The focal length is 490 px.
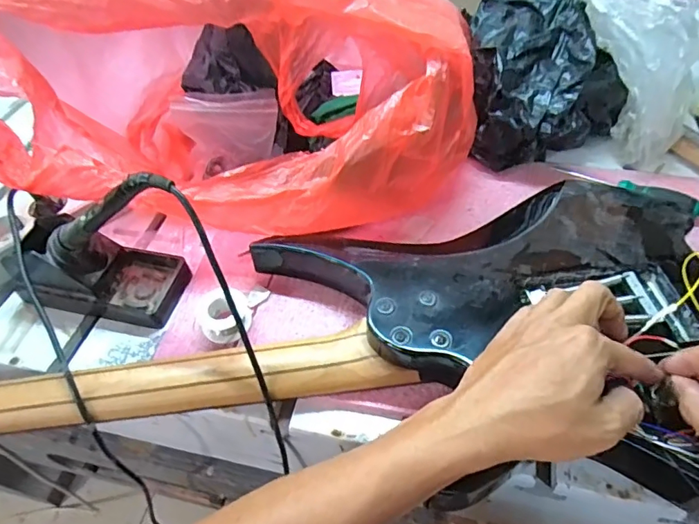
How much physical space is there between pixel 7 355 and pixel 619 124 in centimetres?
68.4

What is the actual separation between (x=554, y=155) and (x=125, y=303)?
51.1cm

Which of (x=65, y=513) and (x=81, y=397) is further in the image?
(x=65, y=513)

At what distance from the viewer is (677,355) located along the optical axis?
331 millimetres

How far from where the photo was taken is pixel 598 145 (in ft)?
1.956

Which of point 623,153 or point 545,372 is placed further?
point 623,153

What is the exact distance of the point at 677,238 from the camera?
0.426 metres

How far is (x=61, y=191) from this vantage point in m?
0.430

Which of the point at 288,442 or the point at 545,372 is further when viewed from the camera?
the point at 288,442

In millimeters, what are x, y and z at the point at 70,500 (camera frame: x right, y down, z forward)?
(-611, 524, 1068)

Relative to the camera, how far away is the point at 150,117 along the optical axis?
58.7 cm

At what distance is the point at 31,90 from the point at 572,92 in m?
0.510

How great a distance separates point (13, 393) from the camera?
14.97 inches

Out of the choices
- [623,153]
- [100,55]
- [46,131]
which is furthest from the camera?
[623,153]

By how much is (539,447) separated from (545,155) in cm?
41.9

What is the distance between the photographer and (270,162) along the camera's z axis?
45.5 centimetres

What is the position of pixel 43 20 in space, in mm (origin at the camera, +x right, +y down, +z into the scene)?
(-251, -198, 405)

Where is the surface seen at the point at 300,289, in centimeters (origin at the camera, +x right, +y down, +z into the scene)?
(-4.7, 2.7, 46.8)

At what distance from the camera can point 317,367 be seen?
1.277 feet

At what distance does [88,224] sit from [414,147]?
278 mm

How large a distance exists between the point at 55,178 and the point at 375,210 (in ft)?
0.932

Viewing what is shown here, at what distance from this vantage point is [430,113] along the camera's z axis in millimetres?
416

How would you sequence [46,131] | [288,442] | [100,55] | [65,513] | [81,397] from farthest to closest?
[65,513], [100,55], [46,131], [288,442], [81,397]
